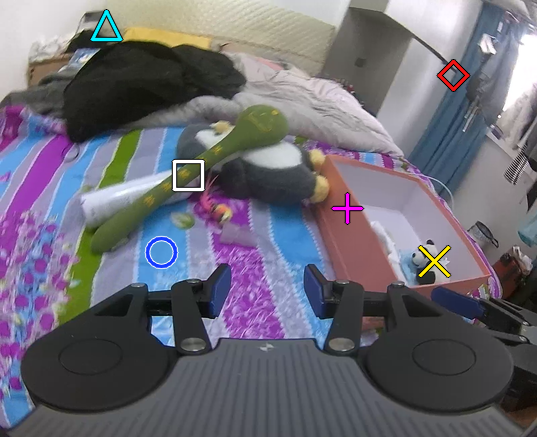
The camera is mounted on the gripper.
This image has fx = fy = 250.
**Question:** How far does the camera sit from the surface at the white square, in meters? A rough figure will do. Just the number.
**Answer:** 0.40

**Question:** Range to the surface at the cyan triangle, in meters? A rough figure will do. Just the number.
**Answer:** 1.14

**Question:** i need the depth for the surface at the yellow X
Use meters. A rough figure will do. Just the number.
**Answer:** 0.41

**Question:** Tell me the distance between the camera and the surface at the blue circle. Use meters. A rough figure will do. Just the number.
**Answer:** 0.36

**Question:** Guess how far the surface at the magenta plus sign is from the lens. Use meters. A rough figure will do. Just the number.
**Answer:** 0.42

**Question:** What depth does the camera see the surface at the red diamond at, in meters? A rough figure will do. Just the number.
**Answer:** 1.67

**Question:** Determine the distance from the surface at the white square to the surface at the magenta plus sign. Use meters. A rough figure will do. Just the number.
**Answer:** 0.27

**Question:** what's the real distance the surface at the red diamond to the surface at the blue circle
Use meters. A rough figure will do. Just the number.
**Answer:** 2.73

